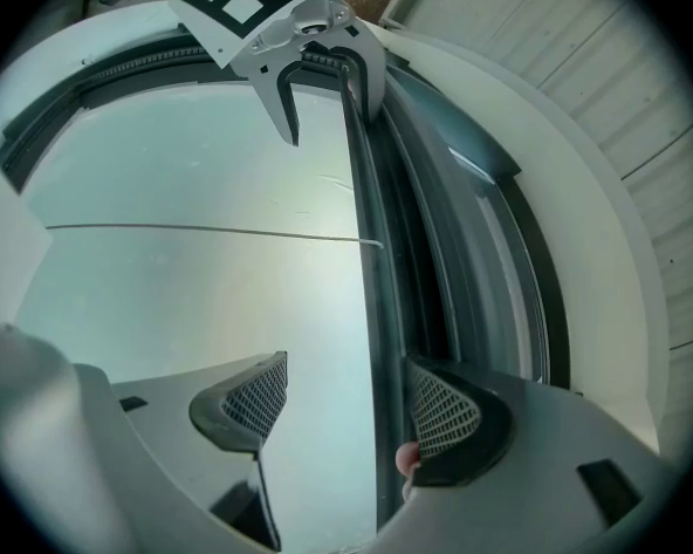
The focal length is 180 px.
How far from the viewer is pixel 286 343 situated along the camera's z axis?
14.6 centimetres

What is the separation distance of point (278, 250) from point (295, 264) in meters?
0.022

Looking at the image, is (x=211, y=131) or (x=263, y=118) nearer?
(x=211, y=131)

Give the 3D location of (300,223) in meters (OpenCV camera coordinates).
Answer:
(-0.049, -0.058, 0.180)

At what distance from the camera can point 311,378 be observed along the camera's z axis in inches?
5.66

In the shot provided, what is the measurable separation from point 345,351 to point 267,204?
6.77 inches

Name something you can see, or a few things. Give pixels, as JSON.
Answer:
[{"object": "bar", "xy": [366, 274]}]

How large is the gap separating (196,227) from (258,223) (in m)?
0.064

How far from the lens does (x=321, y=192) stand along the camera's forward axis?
0.200 m

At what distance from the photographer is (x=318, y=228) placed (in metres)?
0.187

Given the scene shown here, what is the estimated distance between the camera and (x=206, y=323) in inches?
4.89

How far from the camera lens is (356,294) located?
18.3 cm

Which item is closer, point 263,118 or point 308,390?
point 308,390

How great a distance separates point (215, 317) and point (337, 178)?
0.214 metres

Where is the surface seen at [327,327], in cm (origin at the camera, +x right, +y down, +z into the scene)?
(-1.8, 4.8, 16.3)

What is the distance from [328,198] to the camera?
0.202 meters

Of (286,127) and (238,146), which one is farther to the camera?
(238,146)

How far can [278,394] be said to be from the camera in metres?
0.082
